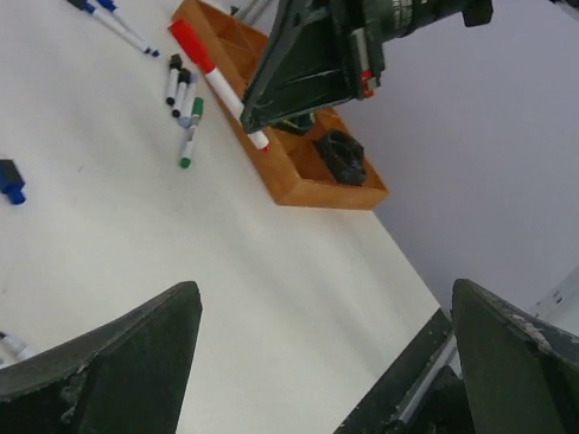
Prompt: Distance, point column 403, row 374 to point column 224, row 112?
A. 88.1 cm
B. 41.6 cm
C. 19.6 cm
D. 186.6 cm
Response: B

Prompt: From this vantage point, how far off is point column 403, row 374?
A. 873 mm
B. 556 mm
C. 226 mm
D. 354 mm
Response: B

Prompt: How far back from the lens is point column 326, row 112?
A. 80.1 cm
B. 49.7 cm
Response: A

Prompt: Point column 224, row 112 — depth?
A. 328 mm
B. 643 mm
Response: B

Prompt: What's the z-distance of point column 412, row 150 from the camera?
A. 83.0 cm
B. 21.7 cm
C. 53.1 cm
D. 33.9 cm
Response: A

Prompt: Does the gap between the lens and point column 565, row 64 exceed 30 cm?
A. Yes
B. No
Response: A

